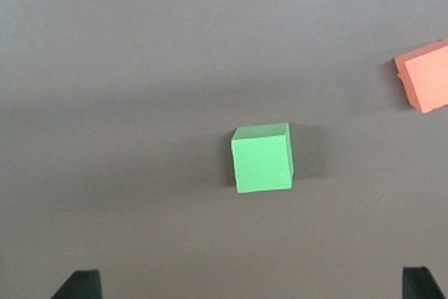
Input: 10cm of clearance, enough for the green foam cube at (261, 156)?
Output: yes
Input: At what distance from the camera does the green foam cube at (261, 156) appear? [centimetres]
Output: 54.9
